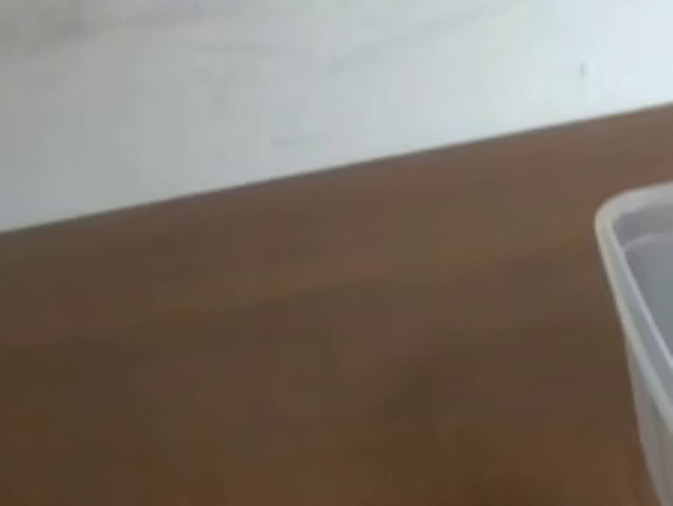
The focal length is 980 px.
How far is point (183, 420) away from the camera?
0.430 meters

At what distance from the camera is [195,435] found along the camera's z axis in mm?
419

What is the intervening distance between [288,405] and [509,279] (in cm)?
13.0

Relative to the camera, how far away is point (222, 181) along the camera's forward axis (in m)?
0.645

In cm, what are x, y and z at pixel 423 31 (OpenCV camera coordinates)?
(5.4, -13.6, 59.9)

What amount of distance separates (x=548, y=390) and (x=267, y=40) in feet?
1.006

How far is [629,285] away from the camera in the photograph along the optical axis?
258 millimetres

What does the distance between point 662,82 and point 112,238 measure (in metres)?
0.363

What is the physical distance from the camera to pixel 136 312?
0.523 metres

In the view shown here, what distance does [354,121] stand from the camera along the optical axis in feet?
2.056

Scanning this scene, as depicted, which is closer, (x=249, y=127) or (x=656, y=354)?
(x=656, y=354)

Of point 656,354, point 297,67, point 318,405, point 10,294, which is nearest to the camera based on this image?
point 656,354

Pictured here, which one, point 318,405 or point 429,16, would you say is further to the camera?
point 429,16

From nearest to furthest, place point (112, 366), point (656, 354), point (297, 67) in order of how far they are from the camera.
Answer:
point (656, 354) < point (112, 366) < point (297, 67)

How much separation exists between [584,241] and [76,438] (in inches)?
10.41

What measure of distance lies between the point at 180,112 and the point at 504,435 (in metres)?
0.336

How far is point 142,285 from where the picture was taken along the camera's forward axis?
0.550m

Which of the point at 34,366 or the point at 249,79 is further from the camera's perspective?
the point at 249,79

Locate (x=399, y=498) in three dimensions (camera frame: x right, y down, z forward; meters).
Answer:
(0.024, 0.091, 0.359)

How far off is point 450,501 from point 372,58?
0.332 meters

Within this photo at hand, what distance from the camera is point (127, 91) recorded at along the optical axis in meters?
0.616

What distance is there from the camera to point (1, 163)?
638 mm

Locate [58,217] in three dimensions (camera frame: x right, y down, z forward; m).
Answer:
(-0.183, -0.024, 0.656)
